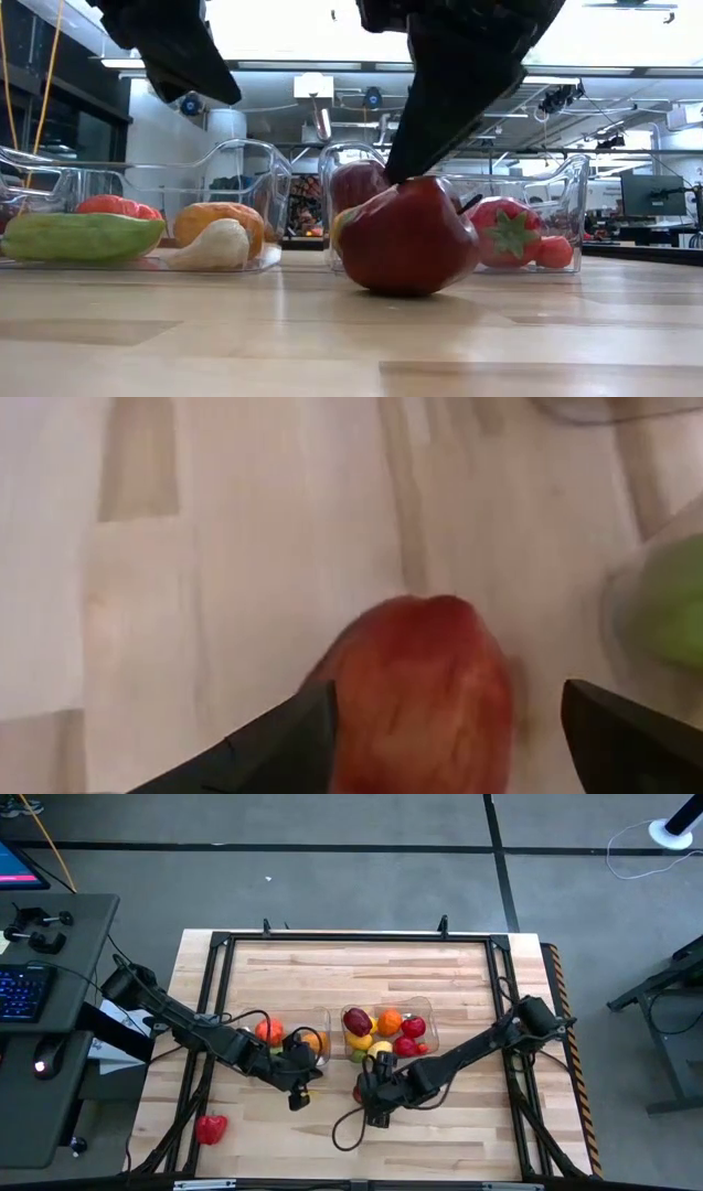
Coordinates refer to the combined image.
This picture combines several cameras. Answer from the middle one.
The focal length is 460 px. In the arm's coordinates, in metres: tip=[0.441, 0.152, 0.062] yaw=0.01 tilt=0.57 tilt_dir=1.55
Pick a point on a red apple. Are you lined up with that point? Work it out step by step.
Red apple: pixel (420, 736)
Spot straight below the gripper: (456, 701)
Offset right in the image ~ -0.009 m
Offset up in the image ~ -0.008 m
Image right, in the arm's axes = (cos(yaw), sin(yaw)) = (cos(0.01), sin(0.01)) = (1.000, 0.010)
Image up, in the arm's axes = (-sin(yaw), cos(yaw)) = (-0.010, 1.000)
Move = offset right * image right + offset up * image up = -0.009 * (1.000, 0.010) + (-0.008) * (-0.010, 1.000) = (-0.009, -0.008) m
Goal = tip + move = (0.441, 0.152) + (-0.009, -0.008) = (0.432, 0.144) m
Length of the move = sqrt((-0.009)**2 + (-0.008)**2) = 0.012 m
Lined up (within 0.02 m)? 0.012 < 0.02, so yes
